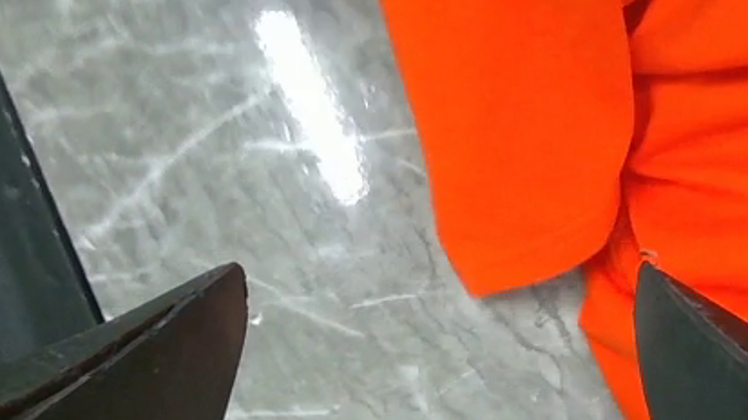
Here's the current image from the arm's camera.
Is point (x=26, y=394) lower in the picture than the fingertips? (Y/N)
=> Y.
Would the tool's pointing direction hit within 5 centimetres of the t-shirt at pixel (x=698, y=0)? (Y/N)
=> N.
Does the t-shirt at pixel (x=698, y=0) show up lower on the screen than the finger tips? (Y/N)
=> N.
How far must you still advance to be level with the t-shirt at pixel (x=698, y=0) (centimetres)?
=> 13
